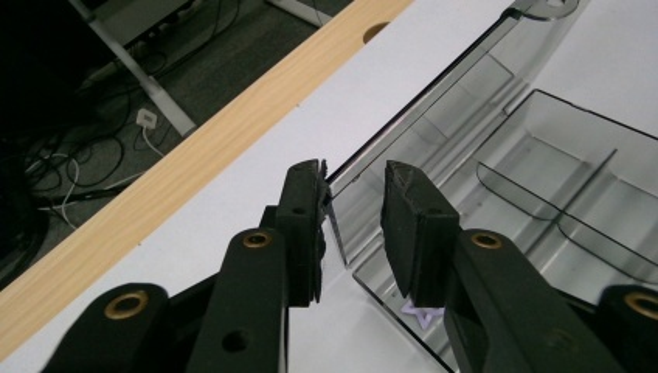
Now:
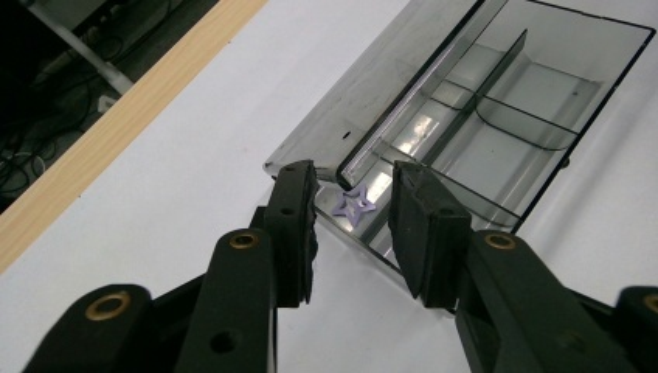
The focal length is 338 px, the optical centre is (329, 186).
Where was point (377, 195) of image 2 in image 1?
hidden
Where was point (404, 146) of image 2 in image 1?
hidden
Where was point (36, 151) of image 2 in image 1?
[72, 154]
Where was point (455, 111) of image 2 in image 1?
[535, 220]
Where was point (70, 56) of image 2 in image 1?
[116, 66]
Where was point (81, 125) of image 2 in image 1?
[117, 133]
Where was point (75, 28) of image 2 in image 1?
[126, 44]
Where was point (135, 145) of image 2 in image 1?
[199, 199]
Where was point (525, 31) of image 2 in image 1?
[615, 151]
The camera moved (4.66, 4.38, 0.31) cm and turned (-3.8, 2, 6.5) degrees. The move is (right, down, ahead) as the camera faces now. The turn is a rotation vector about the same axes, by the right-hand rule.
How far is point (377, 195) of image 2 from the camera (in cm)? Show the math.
In image 1: hidden, so can't triangulate
Depth: about 22.4 cm
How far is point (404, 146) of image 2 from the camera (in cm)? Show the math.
In image 1: hidden, so can't triangulate
Depth: about 23.3 cm
